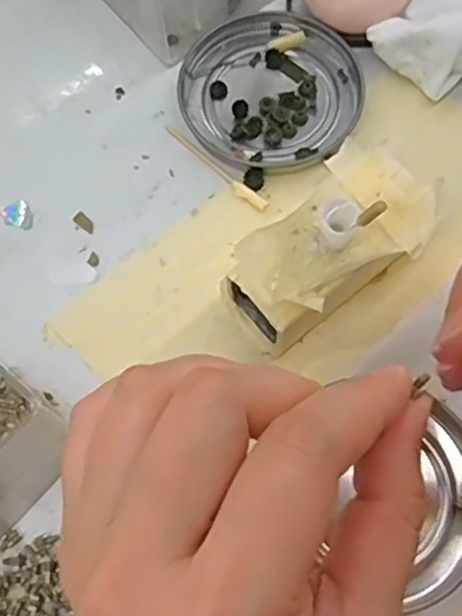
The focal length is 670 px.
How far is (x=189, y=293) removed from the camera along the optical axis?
27.2 cm

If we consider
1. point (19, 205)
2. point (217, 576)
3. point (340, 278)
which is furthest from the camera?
point (19, 205)

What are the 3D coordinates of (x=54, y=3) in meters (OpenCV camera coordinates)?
(-0.084, -0.145, 0.324)

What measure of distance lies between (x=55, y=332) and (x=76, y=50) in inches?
5.39

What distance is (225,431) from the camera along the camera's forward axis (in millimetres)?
137

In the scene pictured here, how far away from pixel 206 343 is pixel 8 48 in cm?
17.1

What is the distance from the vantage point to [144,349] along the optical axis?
0.264 meters

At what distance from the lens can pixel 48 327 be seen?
0.269 m

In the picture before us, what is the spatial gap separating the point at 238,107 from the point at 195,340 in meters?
0.107

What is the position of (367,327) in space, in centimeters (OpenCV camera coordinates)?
(5.4, 0.8, 26.5)

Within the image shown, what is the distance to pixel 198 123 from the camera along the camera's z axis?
0.977 feet

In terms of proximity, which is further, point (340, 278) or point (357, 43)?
point (357, 43)

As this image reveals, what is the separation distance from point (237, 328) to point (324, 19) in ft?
0.484

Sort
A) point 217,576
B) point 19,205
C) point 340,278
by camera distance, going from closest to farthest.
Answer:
point 217,576, point 340,278, point 19,205

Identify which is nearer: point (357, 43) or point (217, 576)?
point (217, 576)

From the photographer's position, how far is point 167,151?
294 mm

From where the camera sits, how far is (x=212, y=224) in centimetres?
28.2

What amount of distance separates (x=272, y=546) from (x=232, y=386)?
3.4 cm

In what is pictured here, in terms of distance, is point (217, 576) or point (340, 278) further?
point (340, 278)

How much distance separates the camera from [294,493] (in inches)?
5.05

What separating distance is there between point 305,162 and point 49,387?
0.141 meters

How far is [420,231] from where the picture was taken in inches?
9.41

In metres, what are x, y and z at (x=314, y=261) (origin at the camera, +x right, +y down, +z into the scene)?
(0.030, -0.016, 0.239)
